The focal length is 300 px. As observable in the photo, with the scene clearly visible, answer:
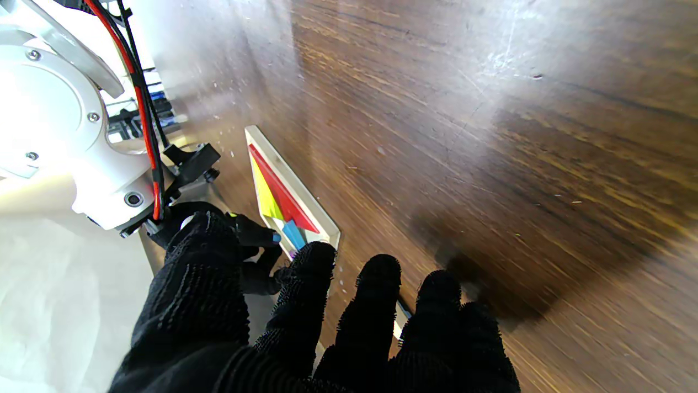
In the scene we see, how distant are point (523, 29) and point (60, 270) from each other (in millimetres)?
846

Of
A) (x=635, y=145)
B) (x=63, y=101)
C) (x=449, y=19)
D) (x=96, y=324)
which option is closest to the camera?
(x=635, y=145)

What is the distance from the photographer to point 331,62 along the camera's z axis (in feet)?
0.591

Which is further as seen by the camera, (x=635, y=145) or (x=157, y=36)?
(x=157, y=36)

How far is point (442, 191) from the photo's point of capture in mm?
147

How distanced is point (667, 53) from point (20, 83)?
1.010ft

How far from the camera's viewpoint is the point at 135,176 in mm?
239

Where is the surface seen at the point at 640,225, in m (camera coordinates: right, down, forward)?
(0.085, 0.008, 0.089)

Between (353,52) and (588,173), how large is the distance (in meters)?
0.118

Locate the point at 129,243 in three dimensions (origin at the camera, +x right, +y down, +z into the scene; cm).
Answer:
(-50.0, 10.7, 66.4)

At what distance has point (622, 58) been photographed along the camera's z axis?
0.260 feet

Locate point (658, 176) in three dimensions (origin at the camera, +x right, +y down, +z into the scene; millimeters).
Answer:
(82, -5, 82)

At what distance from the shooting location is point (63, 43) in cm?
21.0

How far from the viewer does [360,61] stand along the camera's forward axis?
15.9 cm

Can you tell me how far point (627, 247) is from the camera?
9.3 cm

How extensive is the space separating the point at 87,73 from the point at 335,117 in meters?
0.190

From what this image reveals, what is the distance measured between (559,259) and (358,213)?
13.2 centimetres

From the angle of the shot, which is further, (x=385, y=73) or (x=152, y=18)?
(x=152, y=18)

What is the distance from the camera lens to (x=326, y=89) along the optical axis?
0.194m

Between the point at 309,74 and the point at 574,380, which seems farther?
the point at 309,74

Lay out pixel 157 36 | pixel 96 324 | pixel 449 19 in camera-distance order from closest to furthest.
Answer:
pixel 449 19
pixel 96 324
pixel 157 36

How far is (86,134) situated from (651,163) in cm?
30.0

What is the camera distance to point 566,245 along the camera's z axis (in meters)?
0.108
